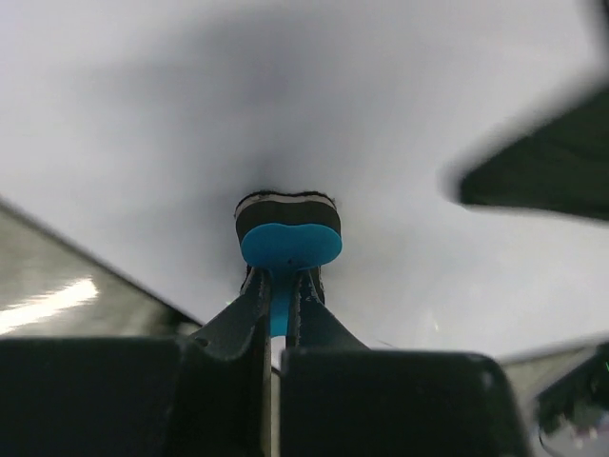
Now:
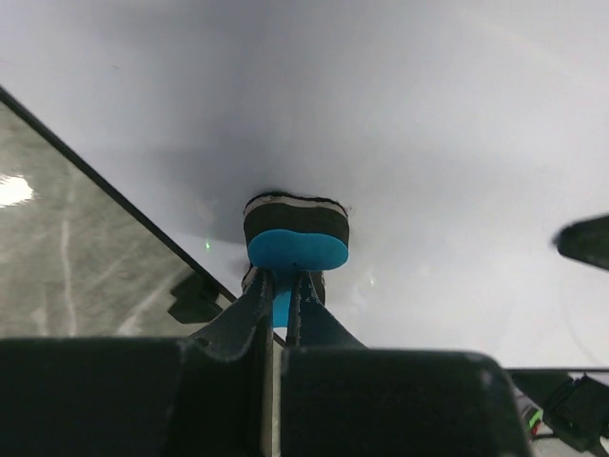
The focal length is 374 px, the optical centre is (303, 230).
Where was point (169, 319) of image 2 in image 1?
hidden
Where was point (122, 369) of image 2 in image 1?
on the gripper
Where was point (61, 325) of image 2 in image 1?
hidden
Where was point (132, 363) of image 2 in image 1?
on the gripper
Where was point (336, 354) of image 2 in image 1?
on the gripper
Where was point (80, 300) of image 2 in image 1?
hidden
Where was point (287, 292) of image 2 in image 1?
on the gripper
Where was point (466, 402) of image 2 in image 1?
on the gripper
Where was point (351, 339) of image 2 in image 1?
on the gripper
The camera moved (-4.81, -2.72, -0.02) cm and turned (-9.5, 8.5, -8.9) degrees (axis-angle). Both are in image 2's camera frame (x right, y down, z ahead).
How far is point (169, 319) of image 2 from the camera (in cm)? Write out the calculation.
Match in image 1: hidden, so can't triangulate
Depth by eye ≈ 21.9 cm
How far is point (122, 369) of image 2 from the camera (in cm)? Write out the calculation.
Match in image 1: it moves with the camera, so can't triangulate
Depth by eye ≈ 3.2 cm
